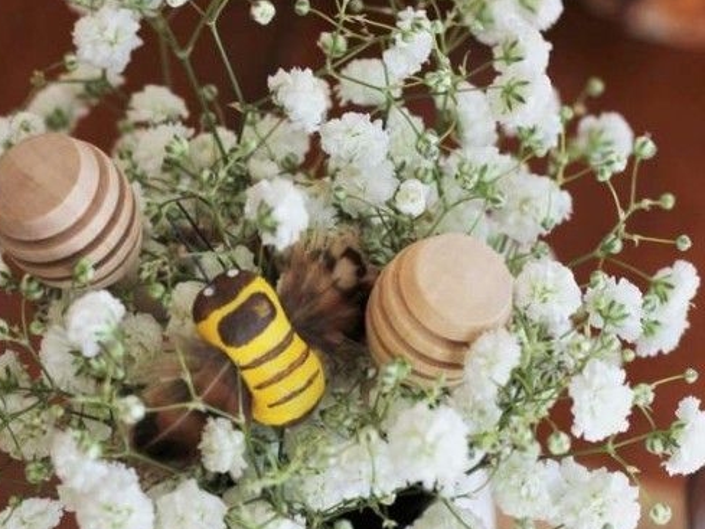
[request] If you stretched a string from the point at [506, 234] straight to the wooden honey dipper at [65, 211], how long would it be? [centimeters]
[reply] About 10.3 centimetres apart.
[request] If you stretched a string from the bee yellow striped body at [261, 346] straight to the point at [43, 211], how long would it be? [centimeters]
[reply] About 4.9 centimetres apart.
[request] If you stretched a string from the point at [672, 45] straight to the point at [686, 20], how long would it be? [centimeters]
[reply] About 1.0 centimetres apart.
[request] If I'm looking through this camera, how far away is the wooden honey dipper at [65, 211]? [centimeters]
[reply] Looks like 41.7 centimetres.
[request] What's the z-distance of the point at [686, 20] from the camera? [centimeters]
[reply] Approximately 72.7 centimetres.
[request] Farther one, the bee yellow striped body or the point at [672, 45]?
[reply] The more distant is the point at [672, 45].
